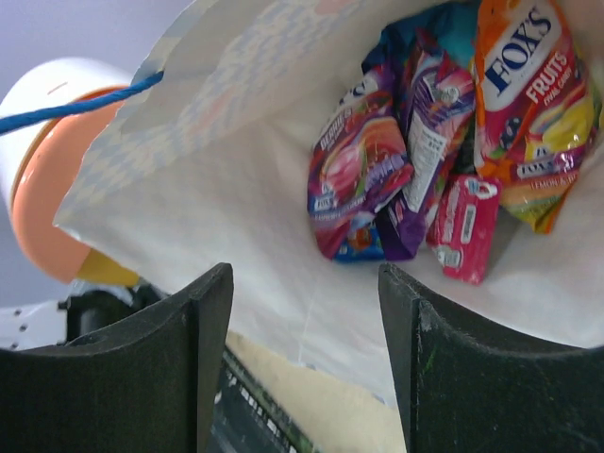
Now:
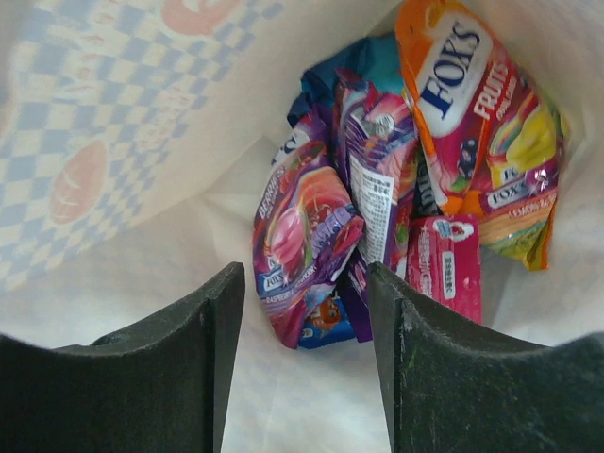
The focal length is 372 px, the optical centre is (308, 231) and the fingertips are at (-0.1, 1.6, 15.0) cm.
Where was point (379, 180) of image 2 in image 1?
[435, 138]
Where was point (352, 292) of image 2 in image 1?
[388, 224]
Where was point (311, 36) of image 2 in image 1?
out of view
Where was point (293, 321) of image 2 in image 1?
[336, 238]
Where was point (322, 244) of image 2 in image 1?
[375, 181]
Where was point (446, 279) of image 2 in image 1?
[465, 228]
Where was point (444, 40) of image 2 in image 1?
[518, 23]
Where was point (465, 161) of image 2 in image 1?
[507, 135]
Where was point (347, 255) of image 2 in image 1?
[393, 193]
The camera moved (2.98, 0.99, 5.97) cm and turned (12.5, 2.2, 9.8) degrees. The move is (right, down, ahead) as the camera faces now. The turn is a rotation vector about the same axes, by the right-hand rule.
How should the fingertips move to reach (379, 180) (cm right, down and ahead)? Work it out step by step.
In image 1: (435, 138)
Lens distortion: small
With the camera's turn undone = (435, 138) rotated by (-12.5, -2.2, -9.8) degrees = (405, 203)
Parallax in x = 405 - 379 = 26 px
Pixels from centre = 405 - 308 = 97 px
Depth = (focal length * move right - pixels from centre * move ahead) / parallax = (372 * 2.98 - 97 * 5.97) / 26 = (1108.56 - 579.09) / 26 = 529.47 / 26 = 20.4 cm
Right of the camera = (x - centre x) * depth / focal length = (379 - 308) * 20.4 / 372 = 3.9 cm
Down from the camera = (y - centre y) * depth / focal length = (180 - 231) * 20.4 / 372 = -2.8 cm
From the fingertips = (right, down, depth) - fingertips = (3.9, -2.8, 20.4) - (-0.1, 1.6, 15.0) = (4.0, -4.4, 5.4) cm
Is that point where the fingertips would close? no
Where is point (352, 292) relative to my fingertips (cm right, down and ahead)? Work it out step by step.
In image 1: (388, 224)
Lens distortion: small
With the camera's turn undone = (388, 224) rotated by (-12.5, -2.2, -9.8) degrees = (379, 293)
Parallax in x = 379 - 352 = 27 px
Pixels from centre = 379 - 308 = 71 px
Depth = (focal length * move right - pixels from centre * move ahead) / parallax = (372 * 2.98 - 71 * 5.97) / 27 = (1108.56 - 423.87) / 27 = 684.69 / 27 = 25.4 cm
Right of the camera = (x - centre x) * depth / focal length = (352 - 308) * 25.4 / 372 = 3.0 cm
Down from the camera = (y - centre y) * depth / focal length = (292 - 231) * 25.4 / 372 = 4.2 cm
From the fingertips = (right, down, depth) - fingertips = (3.0, 4.2, 25.4) - (-0.1, 1.6, 15.0) = (3.1, 2.6, 10.4) cm
Is that point where the fingertips would close? no
